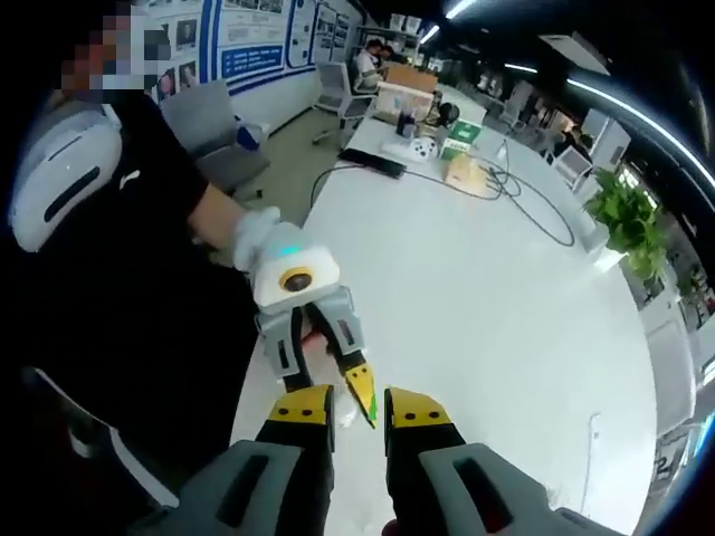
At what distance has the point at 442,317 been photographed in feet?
1.046

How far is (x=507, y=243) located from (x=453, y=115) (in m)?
0.713

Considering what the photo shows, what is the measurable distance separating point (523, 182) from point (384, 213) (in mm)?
707

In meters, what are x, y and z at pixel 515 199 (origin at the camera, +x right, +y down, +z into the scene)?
(0.460, -0.241, 0.609)

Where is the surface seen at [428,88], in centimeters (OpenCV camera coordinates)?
(25.7, -79.8, 75.2)

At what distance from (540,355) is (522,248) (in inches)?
10.20

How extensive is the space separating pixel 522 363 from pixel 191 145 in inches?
72.44

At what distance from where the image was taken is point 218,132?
1.134m

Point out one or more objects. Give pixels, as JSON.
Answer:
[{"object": "black cable", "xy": [525, 201]}]

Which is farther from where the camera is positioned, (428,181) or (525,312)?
(428,181)

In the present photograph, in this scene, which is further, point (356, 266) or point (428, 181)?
point (428, 181)

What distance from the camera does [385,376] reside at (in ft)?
0.848

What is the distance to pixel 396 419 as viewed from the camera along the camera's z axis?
0.077 meters

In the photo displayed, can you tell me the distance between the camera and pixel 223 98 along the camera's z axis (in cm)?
97.5

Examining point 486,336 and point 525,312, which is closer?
point 486,336

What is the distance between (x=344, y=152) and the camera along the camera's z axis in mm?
543

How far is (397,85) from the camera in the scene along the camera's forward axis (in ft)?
2.433

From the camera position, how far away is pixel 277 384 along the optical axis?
22.9 centimetres
